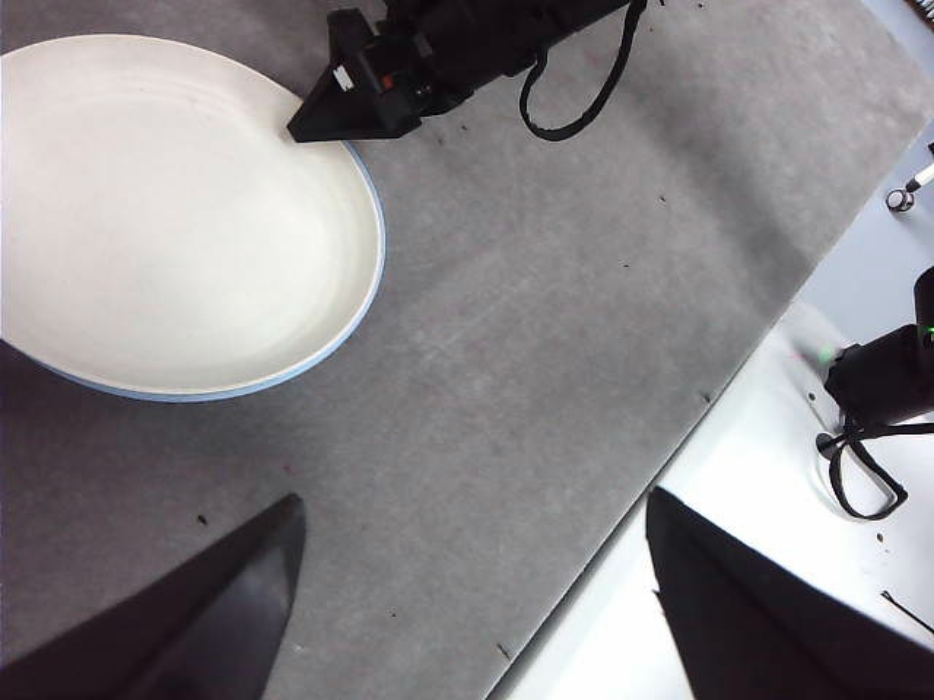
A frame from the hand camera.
planar fingertip move to the white plate seen at [161, 219]: 16.0 cm left and 1.6 cm up
TCP to the white plate seen at [161, 219] along tool axis: 23.1 cm
